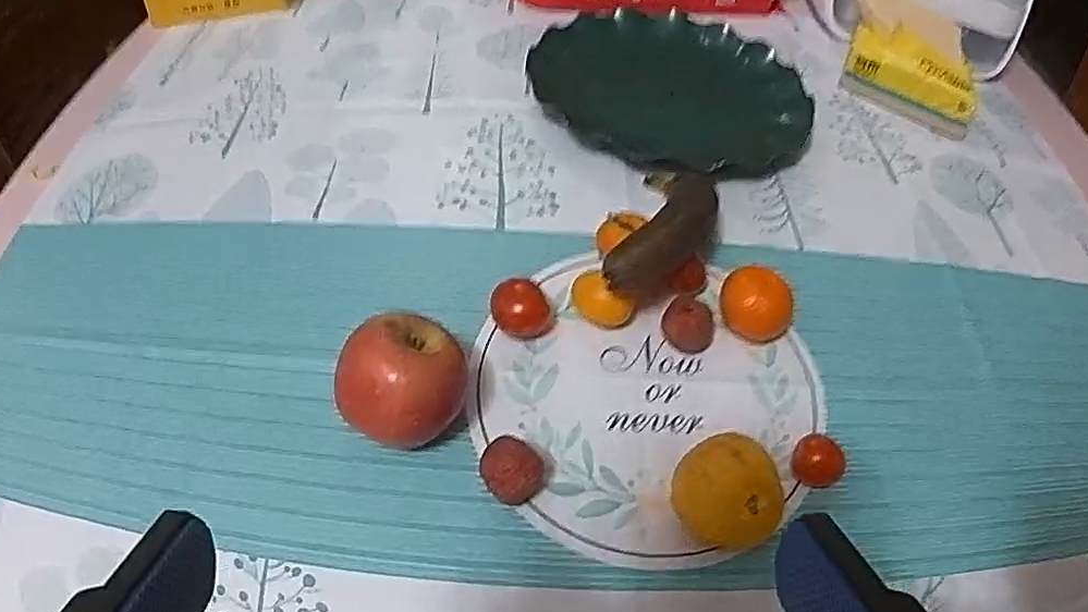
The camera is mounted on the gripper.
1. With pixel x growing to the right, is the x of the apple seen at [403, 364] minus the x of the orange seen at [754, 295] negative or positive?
negative
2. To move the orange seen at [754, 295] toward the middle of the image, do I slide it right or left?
left
